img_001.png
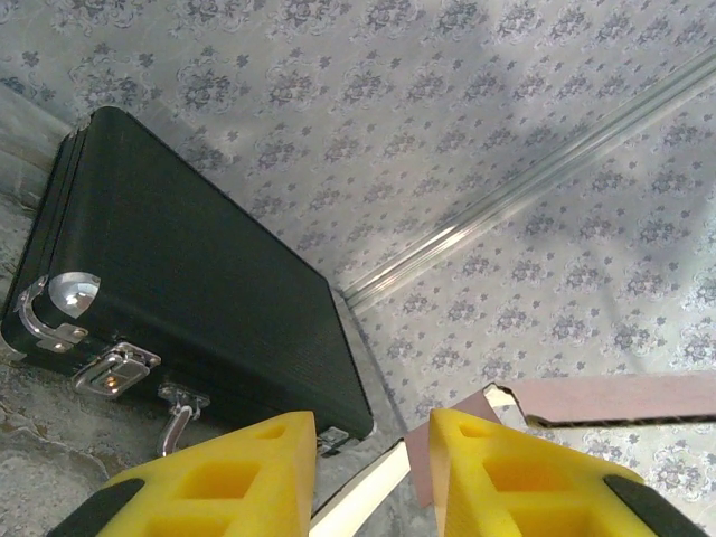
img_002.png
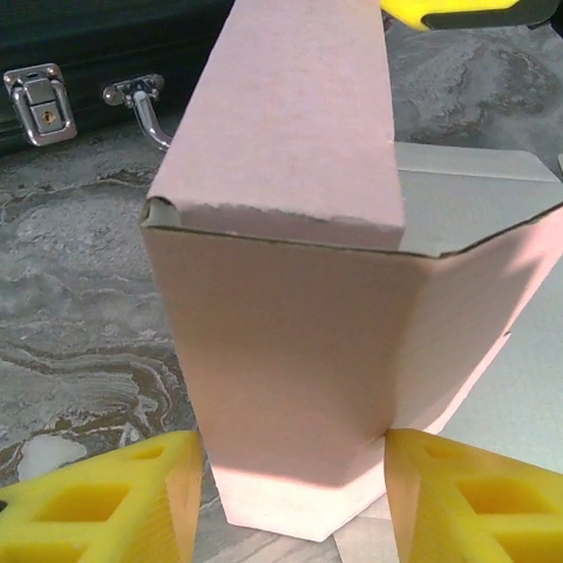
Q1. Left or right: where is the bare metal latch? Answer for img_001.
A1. Left.

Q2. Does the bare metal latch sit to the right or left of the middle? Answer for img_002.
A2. Left.

